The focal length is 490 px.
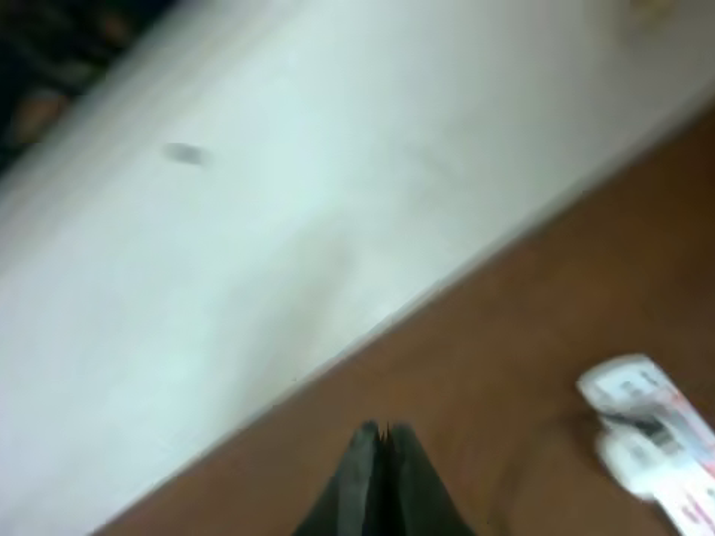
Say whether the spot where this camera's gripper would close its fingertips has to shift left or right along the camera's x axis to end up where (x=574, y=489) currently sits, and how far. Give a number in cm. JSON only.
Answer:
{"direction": "right", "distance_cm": 18.5}

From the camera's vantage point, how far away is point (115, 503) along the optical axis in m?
0.72

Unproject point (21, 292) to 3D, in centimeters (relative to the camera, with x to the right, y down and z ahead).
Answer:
(-29.0, 2.1, 43.4)

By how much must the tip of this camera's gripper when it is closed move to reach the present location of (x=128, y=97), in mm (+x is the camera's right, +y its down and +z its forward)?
(-168, -156, 258)

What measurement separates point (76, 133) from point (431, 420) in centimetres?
42.0

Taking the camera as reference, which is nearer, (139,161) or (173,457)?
(139,161)

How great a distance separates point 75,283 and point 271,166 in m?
0.21

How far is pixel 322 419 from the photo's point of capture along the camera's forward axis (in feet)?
1.98

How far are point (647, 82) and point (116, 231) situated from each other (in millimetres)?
538

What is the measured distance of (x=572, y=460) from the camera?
0.42 metres

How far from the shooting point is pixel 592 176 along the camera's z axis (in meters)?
0.55

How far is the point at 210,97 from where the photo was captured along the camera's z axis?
0.37m

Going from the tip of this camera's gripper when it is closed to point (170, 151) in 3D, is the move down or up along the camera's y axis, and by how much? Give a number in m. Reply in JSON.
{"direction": "up", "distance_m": 0.126}

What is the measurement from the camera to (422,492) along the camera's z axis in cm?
6.5

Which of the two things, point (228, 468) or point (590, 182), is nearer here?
point (590, 182)

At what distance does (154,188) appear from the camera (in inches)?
15.92

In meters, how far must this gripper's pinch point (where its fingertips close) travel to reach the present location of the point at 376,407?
0.49

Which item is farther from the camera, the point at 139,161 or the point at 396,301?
the point at 396,301

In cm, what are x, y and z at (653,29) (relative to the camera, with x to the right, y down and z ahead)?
(28.4, -23.0, 44.3)

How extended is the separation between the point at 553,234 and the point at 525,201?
5.0 centimetres

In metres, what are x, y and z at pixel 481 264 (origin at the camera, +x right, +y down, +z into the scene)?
(0.151, -0.004, 0.578)

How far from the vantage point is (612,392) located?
404mm

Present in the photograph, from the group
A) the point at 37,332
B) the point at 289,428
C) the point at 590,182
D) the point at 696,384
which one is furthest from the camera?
the point at 289,428

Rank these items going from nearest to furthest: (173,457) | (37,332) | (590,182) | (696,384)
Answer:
(696,384), (37,332), (590,182), (173,457)

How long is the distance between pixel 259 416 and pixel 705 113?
653mm

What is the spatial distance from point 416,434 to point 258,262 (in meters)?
0.25

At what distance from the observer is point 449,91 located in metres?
0.42
